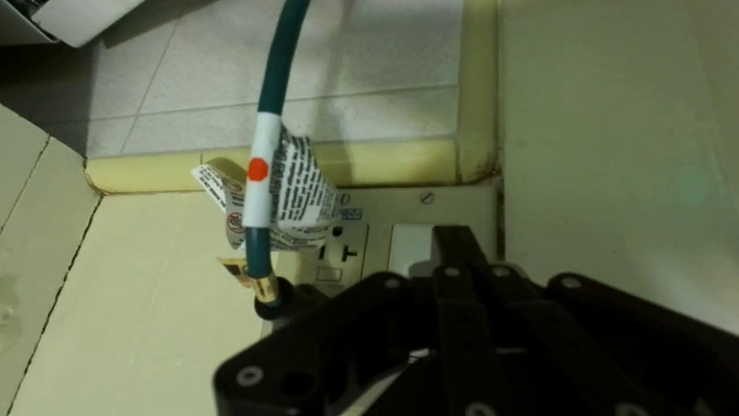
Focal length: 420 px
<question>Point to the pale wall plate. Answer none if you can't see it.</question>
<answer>(386,203)</answer>
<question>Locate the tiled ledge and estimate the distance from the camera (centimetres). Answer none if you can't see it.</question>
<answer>(399,162), 21.8 cm</answer>
